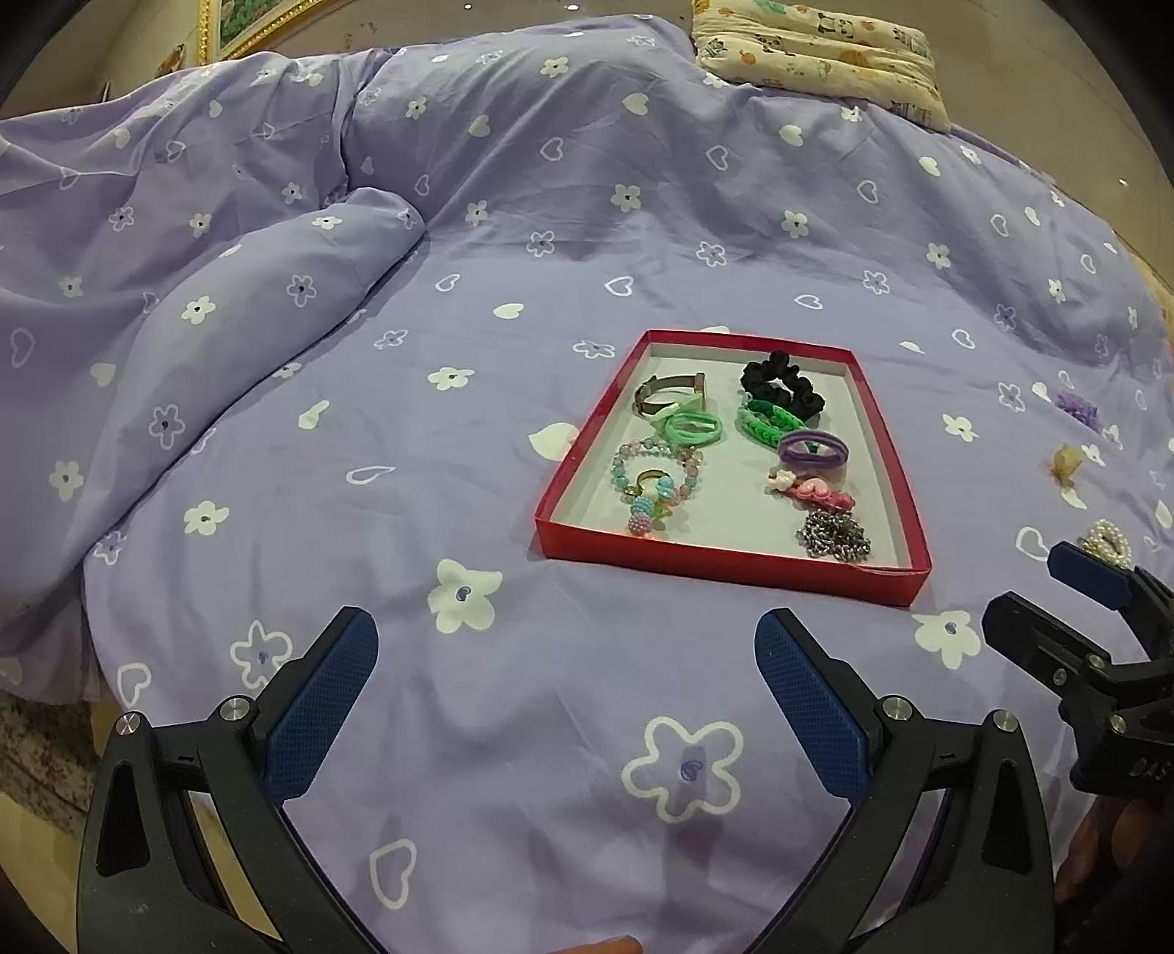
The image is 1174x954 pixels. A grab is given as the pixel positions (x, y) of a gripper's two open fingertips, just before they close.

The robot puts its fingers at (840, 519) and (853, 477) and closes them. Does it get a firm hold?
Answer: No

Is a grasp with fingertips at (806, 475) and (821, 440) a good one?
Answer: Yes

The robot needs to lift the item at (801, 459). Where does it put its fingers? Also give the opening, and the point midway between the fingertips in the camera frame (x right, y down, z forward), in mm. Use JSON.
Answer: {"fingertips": [[761, 448], [857, 482]], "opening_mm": 71, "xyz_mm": [160, -11, 268]}

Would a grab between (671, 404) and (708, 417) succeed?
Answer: Yes

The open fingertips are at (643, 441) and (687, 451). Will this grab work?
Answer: No

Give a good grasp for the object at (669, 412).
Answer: [[669, 392], [734, 409]]

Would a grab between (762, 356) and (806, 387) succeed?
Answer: Yes

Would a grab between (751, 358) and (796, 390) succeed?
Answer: No

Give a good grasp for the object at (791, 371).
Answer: [[761, 376], [801, 363]]

